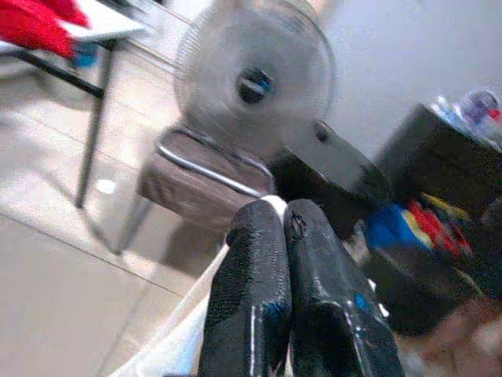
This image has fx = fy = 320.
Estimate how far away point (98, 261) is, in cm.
110.7
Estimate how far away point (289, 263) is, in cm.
6.9
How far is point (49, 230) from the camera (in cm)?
110.3
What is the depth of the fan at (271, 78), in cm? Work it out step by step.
Real size ≈ 47.7 cm
Edges: (176, 74), (333, 81)
Apparent size = √((333 − 176)² + (81 − 74)²) = 157 px
Depth = focal length × real size ÷ apparent size = 320 × 47.7 ÷ 157 = 97.2 cm
